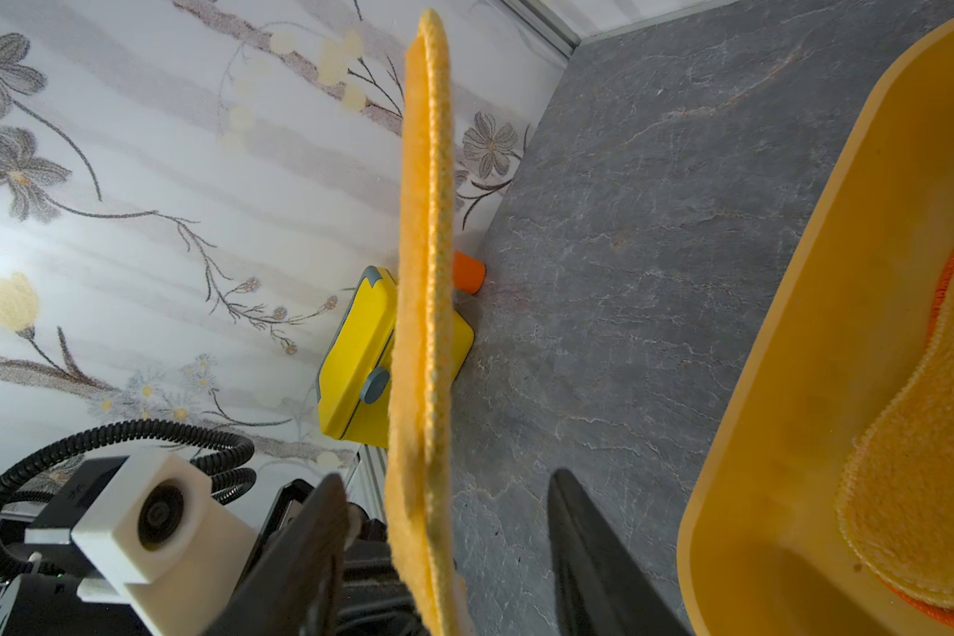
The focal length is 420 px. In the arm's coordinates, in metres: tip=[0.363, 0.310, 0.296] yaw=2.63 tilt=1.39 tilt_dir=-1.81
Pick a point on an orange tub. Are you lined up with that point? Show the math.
Orange tub: pixel (775, 580)
Going straight down, the gripper lands at: (907, 618)
Error right in the picture ≈ -0.047 m
Error up in the picture ≈ 0.020 m
Picture right, in the arm's axes = (cos(yaw), sin(yaw)) = (cos(2.63), sin(2.63)) = (-0.872, 0.490)
Picture up, in the arm's axes = (-sin(yaw), cos(yaw)) = (-0.490, -0.872)
Move = error right × picture right + error up × picture up = -0.047 × (-0.872, 0.490) + 0.020 × (-0.490, -0.872) = (0.031, -0.040) m
New position = tip + move = (0.363, 0.310) + (0.031, -0.040) = (0.394, 0.270) m
Length of the move = √(0.031² + (-0.040)²) = 0.051 m
Lined up (within 0.02 m)? 0.051 ≥ 0.02, so no
